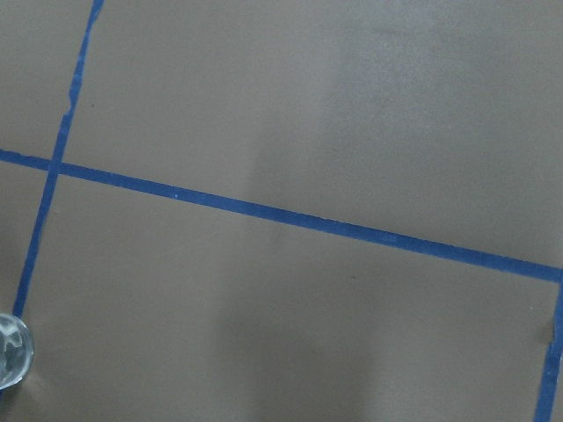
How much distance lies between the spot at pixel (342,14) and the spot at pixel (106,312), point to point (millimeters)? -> Around 300 millimeters.
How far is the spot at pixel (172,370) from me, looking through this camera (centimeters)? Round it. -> Around 31 centimeters.
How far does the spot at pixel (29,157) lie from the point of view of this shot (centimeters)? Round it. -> Around 35 centimeters.
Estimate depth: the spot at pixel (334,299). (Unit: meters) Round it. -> Around 0.30 meters.
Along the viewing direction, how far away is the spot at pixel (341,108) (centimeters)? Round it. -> Around 31 centimeters.
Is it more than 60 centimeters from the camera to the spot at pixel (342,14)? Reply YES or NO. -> NO.
